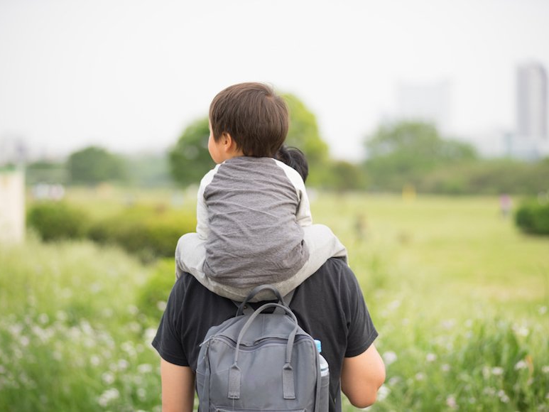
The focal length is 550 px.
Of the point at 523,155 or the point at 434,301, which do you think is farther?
the point at 523,155

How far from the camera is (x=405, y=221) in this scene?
28.9 m

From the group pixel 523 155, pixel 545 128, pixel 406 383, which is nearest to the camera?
pixel 406 383

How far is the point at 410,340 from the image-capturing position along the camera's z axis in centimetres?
419

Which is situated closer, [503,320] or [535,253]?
[503,320]

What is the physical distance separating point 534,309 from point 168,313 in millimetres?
4482

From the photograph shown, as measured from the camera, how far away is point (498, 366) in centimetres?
340

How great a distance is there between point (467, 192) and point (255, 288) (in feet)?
167

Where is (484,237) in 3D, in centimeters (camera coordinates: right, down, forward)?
(752, 113, 1955)

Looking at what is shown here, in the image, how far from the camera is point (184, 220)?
10.2m

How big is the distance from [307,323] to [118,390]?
2.86 metres

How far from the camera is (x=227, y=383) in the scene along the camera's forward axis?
134cm

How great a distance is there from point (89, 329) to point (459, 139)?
3115 inches

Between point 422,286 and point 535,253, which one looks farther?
point 535,253

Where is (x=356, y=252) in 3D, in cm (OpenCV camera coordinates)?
(108, 61, 718)

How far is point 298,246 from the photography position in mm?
1399

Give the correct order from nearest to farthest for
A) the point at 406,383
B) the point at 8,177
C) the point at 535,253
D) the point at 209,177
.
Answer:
the point at 209,177 < the point at 406,383 < the point at 8,177 < the point at 535,253

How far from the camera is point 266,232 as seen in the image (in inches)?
54.2

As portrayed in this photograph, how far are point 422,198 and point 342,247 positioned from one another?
1893 inches

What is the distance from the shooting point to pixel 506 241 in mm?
18294

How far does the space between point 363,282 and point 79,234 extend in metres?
7.66

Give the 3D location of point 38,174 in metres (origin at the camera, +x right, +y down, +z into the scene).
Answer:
(-19.83, -2.66, 46.11)

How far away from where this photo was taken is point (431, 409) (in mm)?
3314
